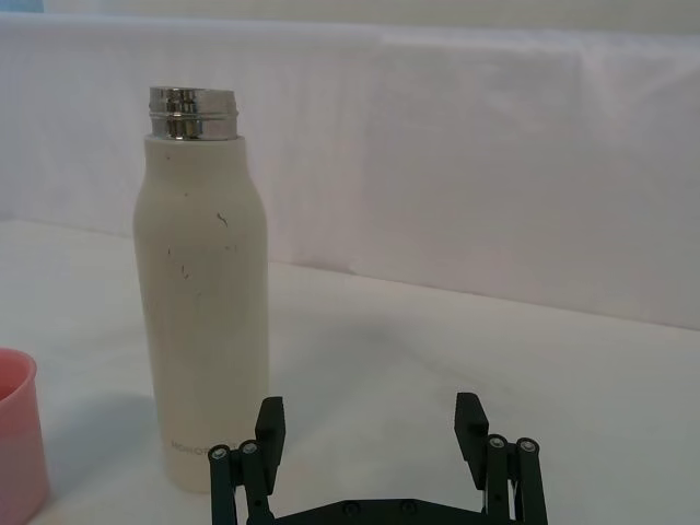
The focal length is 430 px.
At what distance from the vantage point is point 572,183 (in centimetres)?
46.4

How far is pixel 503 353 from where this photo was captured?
0.420m

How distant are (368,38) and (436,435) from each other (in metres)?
0.404

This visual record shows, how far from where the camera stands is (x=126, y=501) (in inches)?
9.74

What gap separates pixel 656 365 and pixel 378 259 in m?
0.317

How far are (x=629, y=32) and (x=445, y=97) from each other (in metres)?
0.194

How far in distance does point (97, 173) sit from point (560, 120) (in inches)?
24.02

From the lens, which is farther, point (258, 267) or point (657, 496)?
point (657, 496)

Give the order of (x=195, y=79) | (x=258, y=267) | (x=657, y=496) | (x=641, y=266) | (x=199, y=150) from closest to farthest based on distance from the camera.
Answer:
(x=199, y=150) → (x=258, y=267) → (x=657, y=496) → (x=641, y=266) → (x=195, y=79)

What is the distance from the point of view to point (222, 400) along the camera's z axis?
0.235m

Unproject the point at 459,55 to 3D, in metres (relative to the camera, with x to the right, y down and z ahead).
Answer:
(0.111, -0.224, 0.447)

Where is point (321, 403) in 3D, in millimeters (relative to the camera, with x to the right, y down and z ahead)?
(-26, 106, 340)

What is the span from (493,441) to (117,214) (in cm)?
64.8

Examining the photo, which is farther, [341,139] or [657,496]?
[341,139]

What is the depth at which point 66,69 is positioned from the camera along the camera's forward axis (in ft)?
1.861

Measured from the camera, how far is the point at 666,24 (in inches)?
16.93

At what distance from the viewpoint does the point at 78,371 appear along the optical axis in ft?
1.176

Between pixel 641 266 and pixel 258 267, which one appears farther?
pixel 641 266

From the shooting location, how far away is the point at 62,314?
443 millimetres

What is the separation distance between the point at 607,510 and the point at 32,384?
0.335m

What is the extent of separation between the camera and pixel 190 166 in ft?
0.633

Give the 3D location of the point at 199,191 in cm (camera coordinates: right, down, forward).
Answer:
(-7.0, -3.5, 19.6)

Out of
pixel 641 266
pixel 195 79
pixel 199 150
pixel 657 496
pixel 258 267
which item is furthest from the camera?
pixel 195 79
